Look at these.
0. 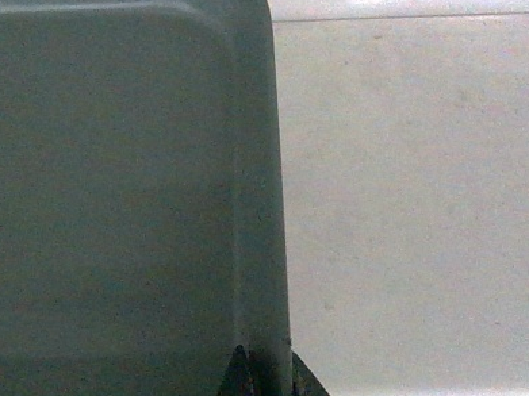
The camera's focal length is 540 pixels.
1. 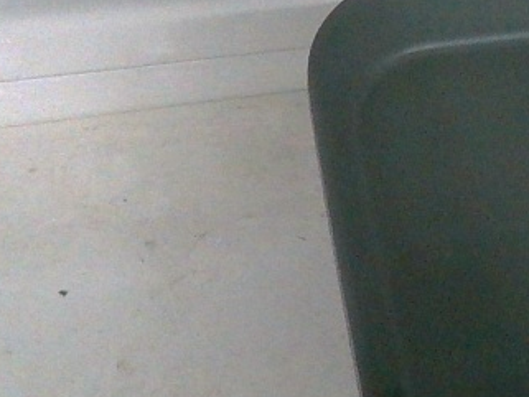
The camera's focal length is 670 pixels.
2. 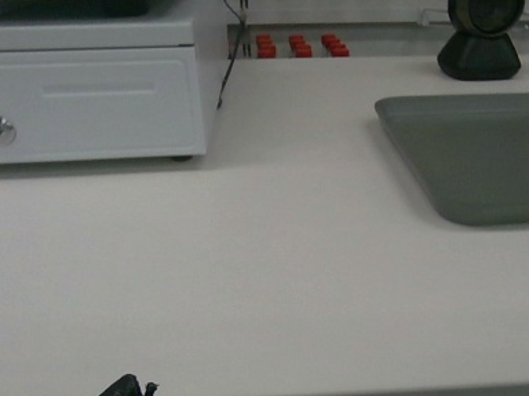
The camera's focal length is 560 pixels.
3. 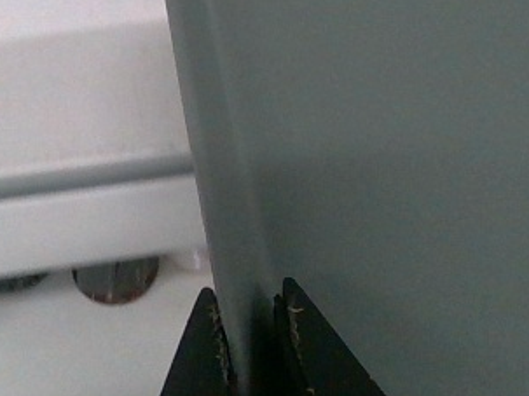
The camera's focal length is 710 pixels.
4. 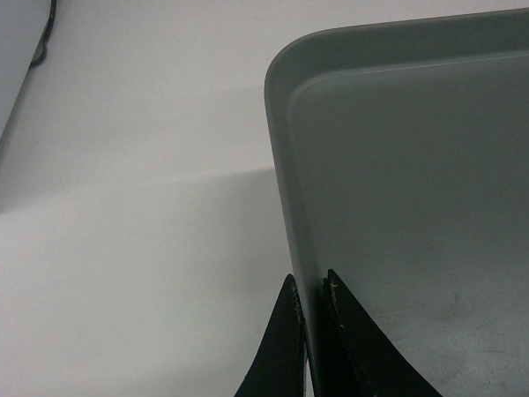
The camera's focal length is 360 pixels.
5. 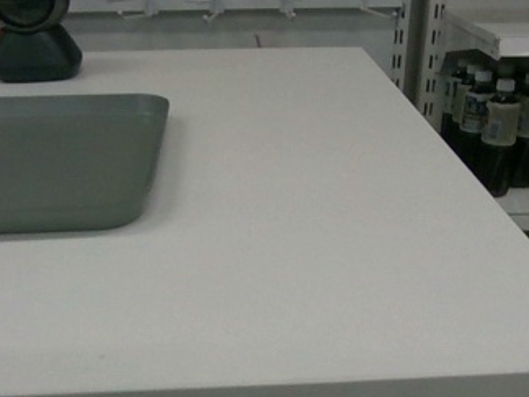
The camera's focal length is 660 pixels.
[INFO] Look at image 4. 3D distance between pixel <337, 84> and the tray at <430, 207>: 2.6 inches
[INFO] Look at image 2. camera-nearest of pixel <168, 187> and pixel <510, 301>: pixel <510, 301>
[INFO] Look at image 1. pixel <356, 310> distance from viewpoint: 4.6 inches
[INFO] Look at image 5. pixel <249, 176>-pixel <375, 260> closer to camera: pixel <375, 260>
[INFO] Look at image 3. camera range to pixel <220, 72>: 5.0 inches
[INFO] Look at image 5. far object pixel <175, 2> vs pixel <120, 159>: pixel <175, 2>
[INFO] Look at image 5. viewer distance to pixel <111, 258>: 15.0 inches
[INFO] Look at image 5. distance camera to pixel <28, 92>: 29.1 inches
